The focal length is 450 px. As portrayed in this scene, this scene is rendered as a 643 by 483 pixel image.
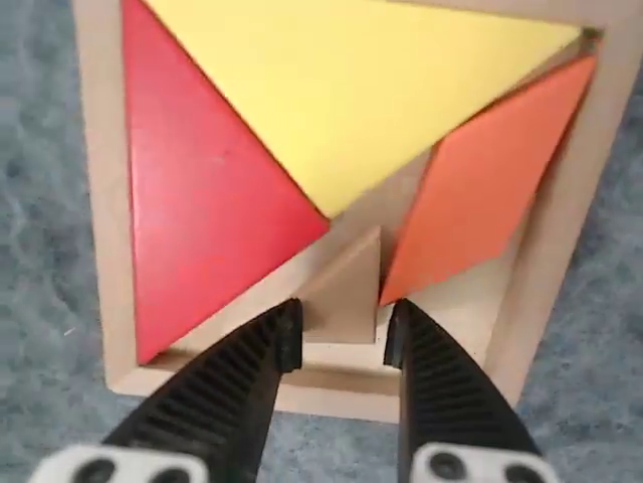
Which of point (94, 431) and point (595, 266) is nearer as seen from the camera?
point (595, 266)

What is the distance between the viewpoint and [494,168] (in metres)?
0.109

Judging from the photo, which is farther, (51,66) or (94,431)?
(94,431)

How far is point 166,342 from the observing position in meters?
0.127

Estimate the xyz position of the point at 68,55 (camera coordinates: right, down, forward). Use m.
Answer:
(-0.063, -0.044, 0.108)

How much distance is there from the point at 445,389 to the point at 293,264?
53mm

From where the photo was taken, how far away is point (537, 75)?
106 millimetres

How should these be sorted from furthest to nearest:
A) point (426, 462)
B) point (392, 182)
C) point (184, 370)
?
point (392, 182) → point (184, 370) → point (426, 462)

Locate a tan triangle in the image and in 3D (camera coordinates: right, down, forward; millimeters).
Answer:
(348, 287), at (5, 12, 123)

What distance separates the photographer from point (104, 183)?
0.362ft

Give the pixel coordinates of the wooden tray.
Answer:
(112,202)

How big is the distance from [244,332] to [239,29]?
68 millimetres

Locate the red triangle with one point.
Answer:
[202,202]

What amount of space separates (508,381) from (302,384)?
60mm

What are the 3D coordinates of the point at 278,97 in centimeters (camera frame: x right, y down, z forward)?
(-1.2, -3.3, 10.3)

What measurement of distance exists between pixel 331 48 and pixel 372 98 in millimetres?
14

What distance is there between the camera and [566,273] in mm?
128

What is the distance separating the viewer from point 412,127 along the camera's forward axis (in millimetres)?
106

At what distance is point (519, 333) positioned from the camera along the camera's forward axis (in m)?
0.127

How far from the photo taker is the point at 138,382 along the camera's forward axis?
132mm
